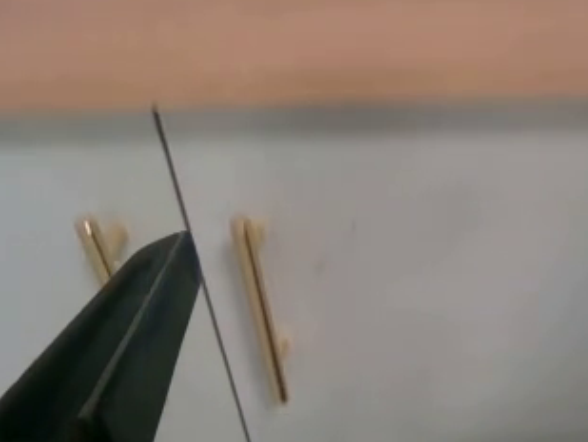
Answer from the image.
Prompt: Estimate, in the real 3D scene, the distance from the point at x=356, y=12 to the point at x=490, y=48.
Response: approx. 8.5 cm

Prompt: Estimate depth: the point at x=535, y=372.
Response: approx. 39.0 cm

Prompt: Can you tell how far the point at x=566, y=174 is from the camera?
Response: approx. 29.3 cm

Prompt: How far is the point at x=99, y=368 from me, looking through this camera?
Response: approx. 9.4 cm

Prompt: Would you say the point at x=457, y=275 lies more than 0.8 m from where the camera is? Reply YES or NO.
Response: NO

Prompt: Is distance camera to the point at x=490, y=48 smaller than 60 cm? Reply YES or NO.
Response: YES

